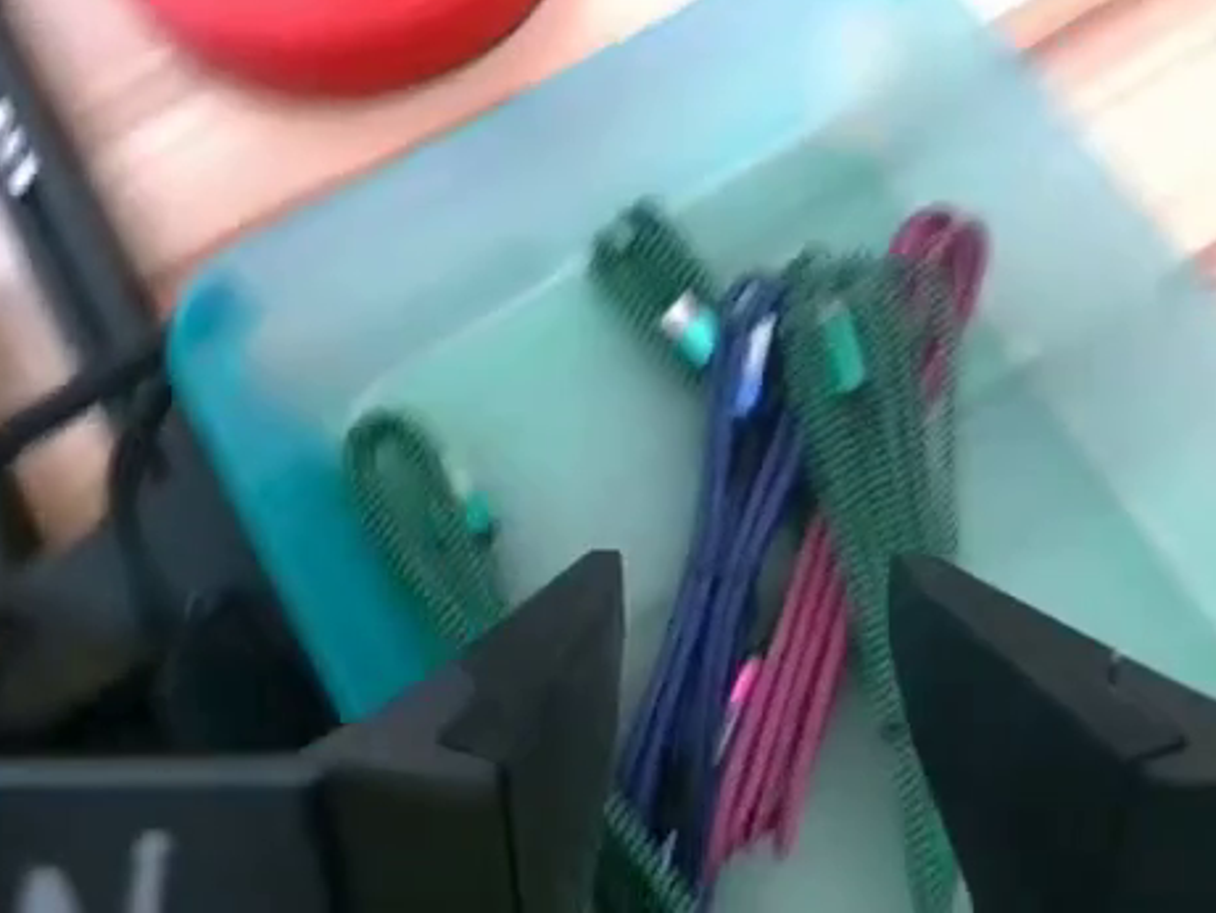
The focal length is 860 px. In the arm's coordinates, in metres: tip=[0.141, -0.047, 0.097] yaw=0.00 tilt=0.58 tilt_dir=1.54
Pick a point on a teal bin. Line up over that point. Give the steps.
Teal bin: at (821, 104)
Spot straight below the gripper: (723, 618)
Error right in the picture ~ 0.034 m
Error up in the picture ~ 0.151 m
Picture right, in the arm's axes = (cos(yaw), sin(yaw)) = (cos(0.00), sin(0.00)) = (1.000, 0.000)
Picture up, in the arm's axes = (-sin(yaw), cos(yaw)) = (0.000, 1.000)
Move = error right * picture right + error up * picture up = 0.034 * (1.000, 0.000) + 0.151 * (0.000, 1.000) = (0.034, 0.151) m
New position = tip + move = (0.141, -0.047) + (0.034, 0.151) = (0.175, 0.104) m
Distance to move = sqrt(0.034**2 + 0.151**2) = 0.155 m
Lined up already (within 0.02 m)? 0.155 >= 0.02, so no
